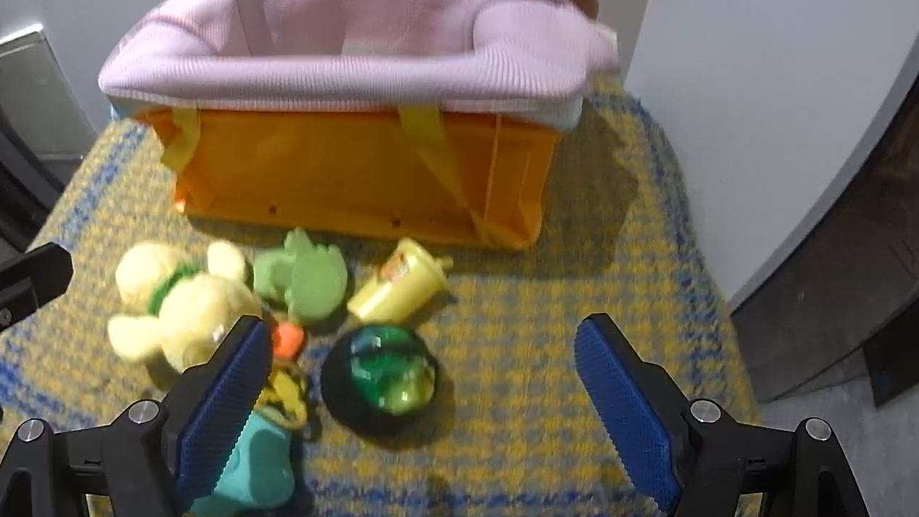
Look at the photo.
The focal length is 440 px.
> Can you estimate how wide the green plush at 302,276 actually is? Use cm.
5.6 cm
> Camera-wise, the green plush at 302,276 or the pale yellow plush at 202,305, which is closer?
The pale yellow plush
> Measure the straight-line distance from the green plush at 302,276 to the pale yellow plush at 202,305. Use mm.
68 mm
